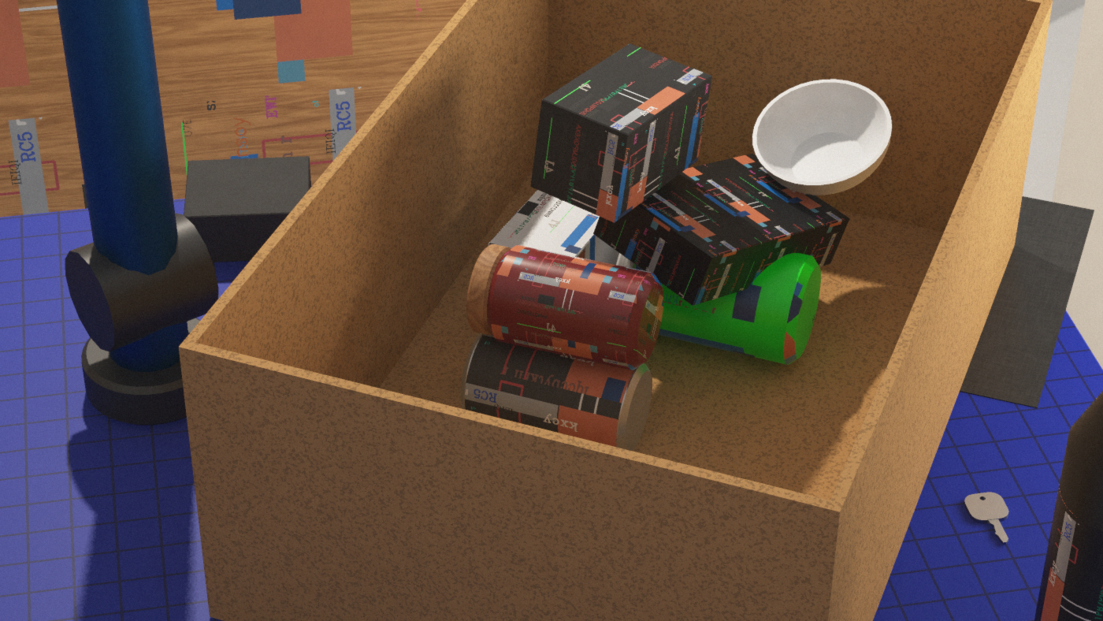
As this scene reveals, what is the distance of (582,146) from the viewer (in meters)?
1.573

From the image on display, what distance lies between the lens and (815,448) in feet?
5.301

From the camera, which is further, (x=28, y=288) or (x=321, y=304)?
(x=28, y=288)

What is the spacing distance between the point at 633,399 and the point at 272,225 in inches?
14.30

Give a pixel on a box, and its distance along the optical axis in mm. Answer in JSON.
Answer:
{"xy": [243, 201], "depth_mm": 1785}

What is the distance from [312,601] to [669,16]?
604mm

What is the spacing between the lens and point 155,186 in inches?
61.05

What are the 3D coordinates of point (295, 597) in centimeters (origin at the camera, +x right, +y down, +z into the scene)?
(-16.0, 18.0, 144.2)

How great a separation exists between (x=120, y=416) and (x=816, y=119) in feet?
1.862

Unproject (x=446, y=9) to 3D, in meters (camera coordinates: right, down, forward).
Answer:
(-0.100, -0.286, 2.187)

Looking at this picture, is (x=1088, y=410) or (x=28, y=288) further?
(x=28, y=288)

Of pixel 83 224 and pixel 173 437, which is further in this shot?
pixel 83 224

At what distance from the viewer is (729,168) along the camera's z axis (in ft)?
5.638

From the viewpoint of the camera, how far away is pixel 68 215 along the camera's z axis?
184.7 cm

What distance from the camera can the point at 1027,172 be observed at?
11.028 ft

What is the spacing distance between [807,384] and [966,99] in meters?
0.263

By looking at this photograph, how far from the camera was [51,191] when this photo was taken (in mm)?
2222

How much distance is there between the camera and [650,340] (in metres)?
1.573

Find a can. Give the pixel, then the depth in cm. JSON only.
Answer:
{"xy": [557, 392], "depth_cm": 157.8}
